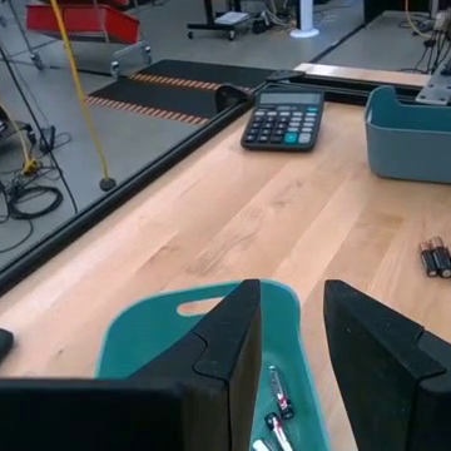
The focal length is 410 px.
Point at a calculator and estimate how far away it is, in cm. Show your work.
Pixel: (282, 129)
Endpoints: (250, 118), (319, 122)
Apparent size = sqrt((319 - 250)^2 + (122 - 118)^2) = 69 px
Real size: about 11.5 cm
Depth = focal length * real size / apparent size = 410 * 11.5 / 69 = 68.3 cm
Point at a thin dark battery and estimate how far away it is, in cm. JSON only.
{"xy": [424, 246], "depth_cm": 43.0}
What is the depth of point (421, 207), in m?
0.492
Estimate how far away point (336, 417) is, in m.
0.307
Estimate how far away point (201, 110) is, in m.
2.983
